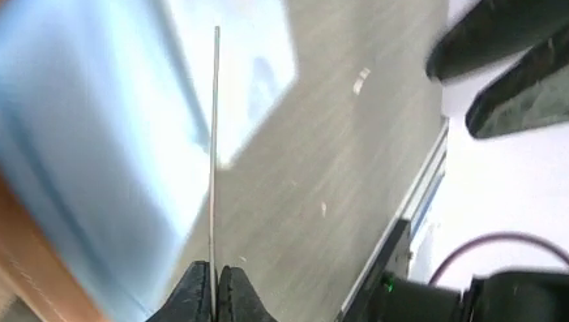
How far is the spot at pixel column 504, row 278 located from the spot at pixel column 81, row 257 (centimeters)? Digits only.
36.0

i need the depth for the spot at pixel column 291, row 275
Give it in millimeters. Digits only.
302

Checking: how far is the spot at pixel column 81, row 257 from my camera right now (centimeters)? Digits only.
13.1

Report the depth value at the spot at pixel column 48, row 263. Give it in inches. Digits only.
4.9

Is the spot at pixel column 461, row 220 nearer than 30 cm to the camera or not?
No

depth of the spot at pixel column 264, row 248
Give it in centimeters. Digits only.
26.5

